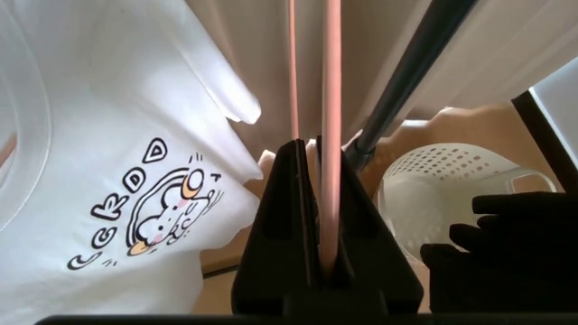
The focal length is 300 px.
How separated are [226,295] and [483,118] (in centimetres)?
130.4

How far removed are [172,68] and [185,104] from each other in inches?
2.11

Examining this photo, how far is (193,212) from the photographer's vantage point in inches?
19.77

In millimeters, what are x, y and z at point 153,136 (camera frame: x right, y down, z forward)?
(-149, -29, 326)

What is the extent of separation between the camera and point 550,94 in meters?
1.142

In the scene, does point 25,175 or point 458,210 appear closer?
point 25,175

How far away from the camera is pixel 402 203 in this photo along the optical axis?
116.1cm

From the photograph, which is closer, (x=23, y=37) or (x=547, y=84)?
(x=23, y=37)

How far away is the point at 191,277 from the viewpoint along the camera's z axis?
706 mm

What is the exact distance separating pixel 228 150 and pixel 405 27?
0.420 meters

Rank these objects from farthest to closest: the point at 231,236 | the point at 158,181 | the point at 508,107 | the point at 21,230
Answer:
the point at 508,107, the point at 231,236, the point at 158,181, the point at 21,230

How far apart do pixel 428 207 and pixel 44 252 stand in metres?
1.181

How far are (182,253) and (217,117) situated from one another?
317 mm

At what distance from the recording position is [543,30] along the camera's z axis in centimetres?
75.9

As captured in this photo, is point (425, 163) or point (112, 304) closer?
point (112, 304)

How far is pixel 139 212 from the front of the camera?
369 mm

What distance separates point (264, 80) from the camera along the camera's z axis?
600mm

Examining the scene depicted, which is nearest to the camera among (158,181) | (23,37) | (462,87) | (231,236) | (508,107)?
(23,37)

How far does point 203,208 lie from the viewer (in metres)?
0.525

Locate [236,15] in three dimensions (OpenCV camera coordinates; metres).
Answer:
(-0.075, -0.217, 0.432)

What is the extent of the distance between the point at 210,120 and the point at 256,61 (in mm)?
174

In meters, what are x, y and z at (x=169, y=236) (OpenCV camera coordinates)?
(-0.187, 0.116, 0.466)

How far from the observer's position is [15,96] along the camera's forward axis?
0.633 feet
